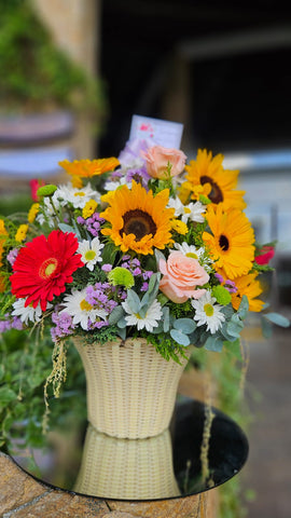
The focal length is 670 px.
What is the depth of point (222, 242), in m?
0.983
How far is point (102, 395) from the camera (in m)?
1.031
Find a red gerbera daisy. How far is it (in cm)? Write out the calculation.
Pixel: (45, 268)
Edge pixels: (21, 297), (72, 233)
Size in the image = sqrt((72 - 21)^2 + (297 - 233)^2) = 82 px
Actual size: about 10.9 cm
Distance from the camera = focal length * actual size / size in the image = 670 * 10.9 / 82 = 89.1 cm
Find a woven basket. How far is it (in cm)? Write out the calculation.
Pixel: (129, 387)
Edge pixels: (78, 338), (162, 431)
Size in the image = sqrt((162 - 78)^2 + (431 - 338)^2) = 125 px
Actual size: about 18.8 cm
Distance from the camera = focal length * actual size / size in the image = 670 * 18.8 / 125 = 100.8 cm
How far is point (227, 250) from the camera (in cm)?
98.3
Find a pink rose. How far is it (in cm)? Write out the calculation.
Pixel: (182, 277)
Edge pixels: (169, 255), (195, 298)
Size in the image = sqrt((195 - 169)^2 + (298 - 255)^2) = 50 px
Actual size: about 6.7 cm
Distance from the camera = focal length * actual size / size in the image = 670 * 6.7 / 50 = 89.8 cm
